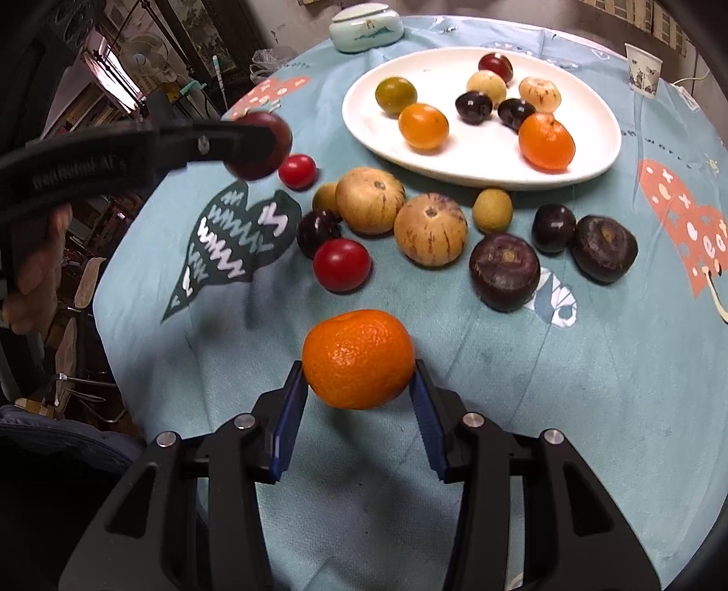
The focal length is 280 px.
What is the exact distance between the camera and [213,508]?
41 mm

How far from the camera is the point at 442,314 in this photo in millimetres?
147

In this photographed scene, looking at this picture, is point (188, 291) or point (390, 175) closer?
point (390, 175)

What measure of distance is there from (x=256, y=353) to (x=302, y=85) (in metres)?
0.39

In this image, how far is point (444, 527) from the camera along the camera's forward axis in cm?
9.9

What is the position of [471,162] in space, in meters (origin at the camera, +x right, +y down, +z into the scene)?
(0.081, -0.098, 0.177)

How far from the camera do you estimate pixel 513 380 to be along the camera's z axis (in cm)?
12.2

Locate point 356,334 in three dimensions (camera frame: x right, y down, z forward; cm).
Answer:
(-0.1, 1.4, 10.1)

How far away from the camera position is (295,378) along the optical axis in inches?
4.03

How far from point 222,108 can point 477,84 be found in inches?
70.55

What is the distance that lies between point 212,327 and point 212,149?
138 millimetres

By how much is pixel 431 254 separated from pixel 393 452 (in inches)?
4.06

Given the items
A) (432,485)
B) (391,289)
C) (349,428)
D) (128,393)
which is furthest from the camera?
(128,393)

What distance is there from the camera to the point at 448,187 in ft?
0.59

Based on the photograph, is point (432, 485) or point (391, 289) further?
point (391, 289)

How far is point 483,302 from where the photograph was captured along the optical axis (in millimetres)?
142

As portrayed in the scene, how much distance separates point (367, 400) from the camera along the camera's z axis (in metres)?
0.10
